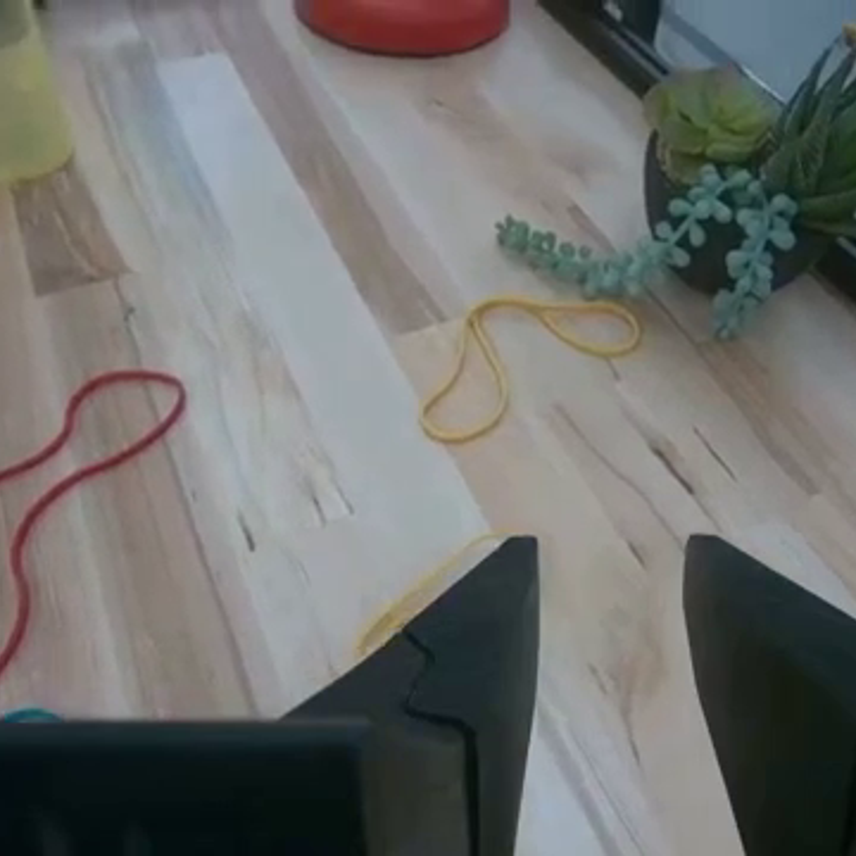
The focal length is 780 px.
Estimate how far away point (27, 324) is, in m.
0.329
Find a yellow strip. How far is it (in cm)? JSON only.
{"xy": [545, 310], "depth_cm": 36.8}
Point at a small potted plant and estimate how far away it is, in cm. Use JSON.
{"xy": [766, 174], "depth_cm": 32.3}
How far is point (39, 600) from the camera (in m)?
0.257
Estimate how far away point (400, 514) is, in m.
0.292
